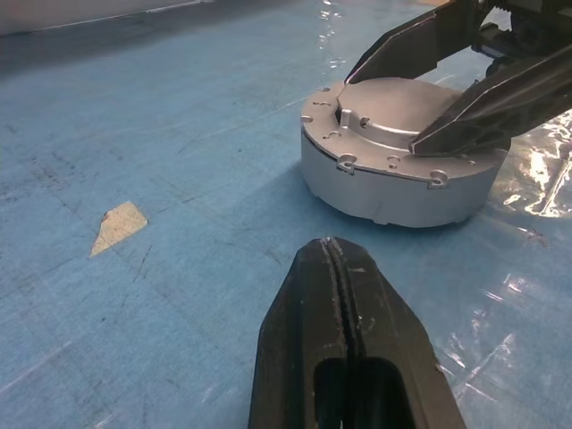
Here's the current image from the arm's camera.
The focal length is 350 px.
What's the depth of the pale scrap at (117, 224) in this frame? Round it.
About 17cm.
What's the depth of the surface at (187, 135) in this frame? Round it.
About 24cm.
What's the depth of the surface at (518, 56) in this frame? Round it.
About 15cm.
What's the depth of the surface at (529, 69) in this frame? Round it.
About 12cm.
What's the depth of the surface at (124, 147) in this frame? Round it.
About 23cm.
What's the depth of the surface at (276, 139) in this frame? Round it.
About 22cm.
